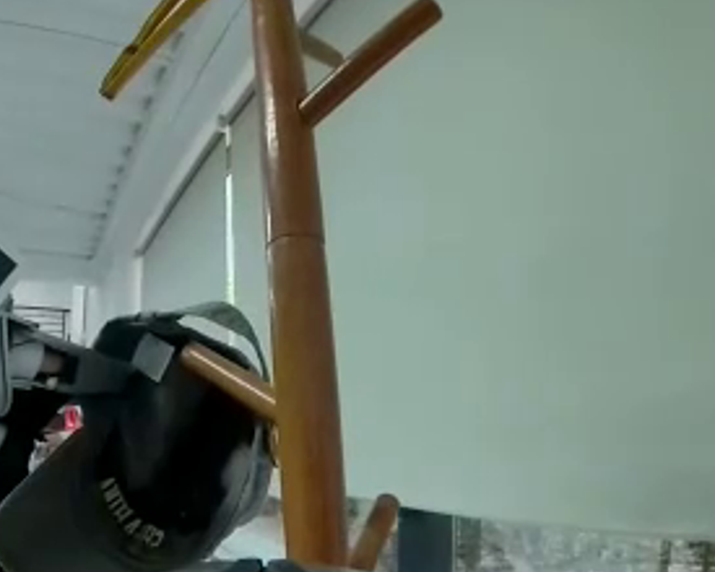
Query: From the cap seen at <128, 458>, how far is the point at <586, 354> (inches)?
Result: Around 25.5 in
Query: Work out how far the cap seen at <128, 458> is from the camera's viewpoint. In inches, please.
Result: Around 9.2 in
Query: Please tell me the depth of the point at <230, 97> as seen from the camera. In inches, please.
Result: Around 68.5 in
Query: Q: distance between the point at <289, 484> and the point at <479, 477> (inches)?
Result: Around 24.7 in
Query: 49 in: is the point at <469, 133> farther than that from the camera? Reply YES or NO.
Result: NO
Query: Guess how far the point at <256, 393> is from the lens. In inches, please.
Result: Around 7.8 in
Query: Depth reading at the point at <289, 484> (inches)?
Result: Around 6.5 in
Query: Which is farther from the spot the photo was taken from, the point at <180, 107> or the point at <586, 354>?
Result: The point at <180, 107>
